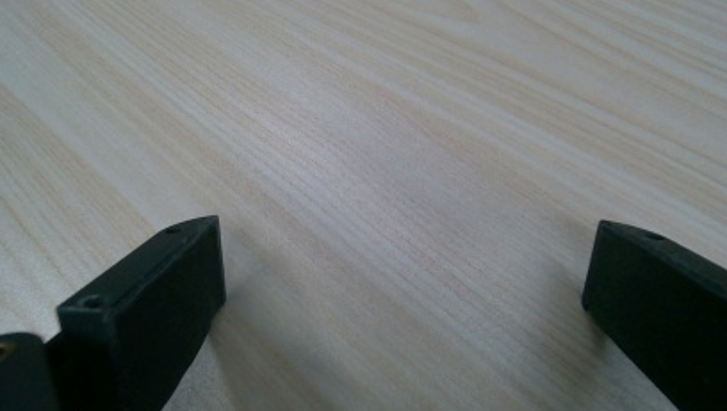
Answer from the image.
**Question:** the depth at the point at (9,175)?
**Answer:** about 0.116 m

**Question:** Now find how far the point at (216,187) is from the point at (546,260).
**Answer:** about 0.095 m

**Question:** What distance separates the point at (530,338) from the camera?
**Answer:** about 0.094 m

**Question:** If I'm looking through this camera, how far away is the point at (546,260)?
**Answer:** about 0.103 m

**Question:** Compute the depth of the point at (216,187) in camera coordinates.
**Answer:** about 0.114 m

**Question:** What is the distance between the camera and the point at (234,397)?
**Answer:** about 0.089 m

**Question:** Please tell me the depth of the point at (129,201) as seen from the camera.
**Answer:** about 0.112 m

